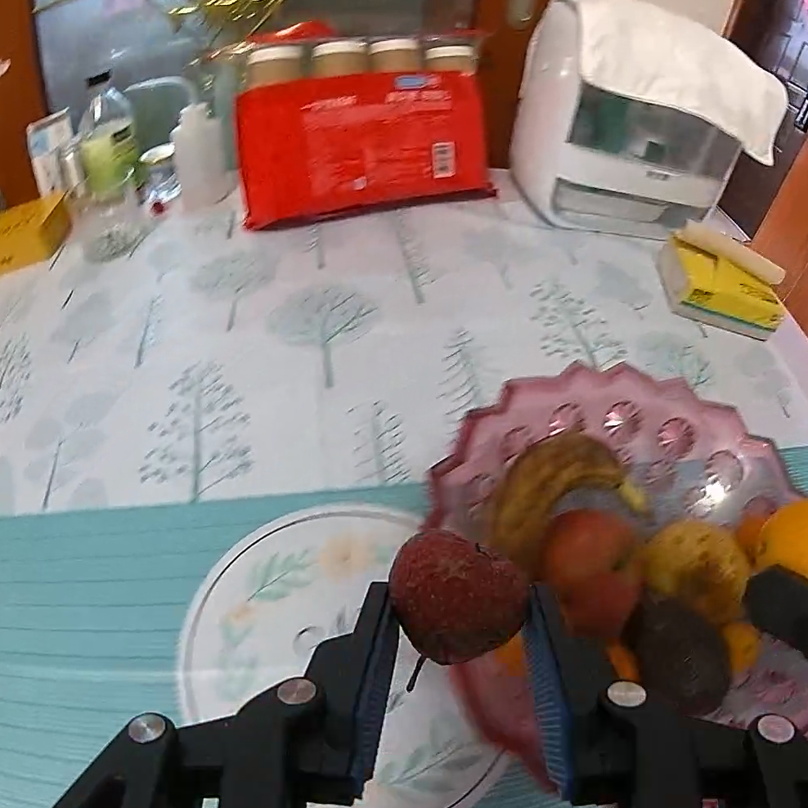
If a cursor moved straight across the picture from right to left, would it pass the browned banana at (558,482) before the dark avocado-like fruit at (680,653)?
Answer:
no
Which way should the camera turn, right or left, for the yellowish spotted fruit at (697,563) to leave the frame before whatever is at the centre of the current view does?
Answer:
left
If the picture were gradually cropped from its right side, which of the dark red apple at (460,600) or the yellowish spotted fruit at (697,563) would survive longer?
Answer:
the dark red apple
Were both items moved onto the same ray from the camera without changing their distances, which would be the occluder, the yellowish spotted fruit at (697,563) or the dark red apple at (460,600)?
Answer:
the dark red apple
